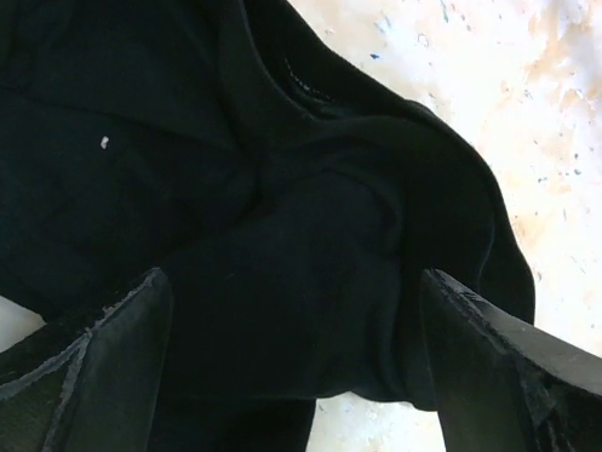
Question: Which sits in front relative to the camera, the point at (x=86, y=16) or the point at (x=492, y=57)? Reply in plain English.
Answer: Closer: the point at (x=86, y=16)

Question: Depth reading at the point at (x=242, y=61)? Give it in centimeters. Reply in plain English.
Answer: Its depth is about 16.6 cm.

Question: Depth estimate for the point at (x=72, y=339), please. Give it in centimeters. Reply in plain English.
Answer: 9.4 cm or so.

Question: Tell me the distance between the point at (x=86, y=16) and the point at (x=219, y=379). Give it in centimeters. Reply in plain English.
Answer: Somewhere around 12.4 cm.

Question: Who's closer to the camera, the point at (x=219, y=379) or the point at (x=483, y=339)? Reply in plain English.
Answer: The point at (x=483, y=339) is closer to the camera.

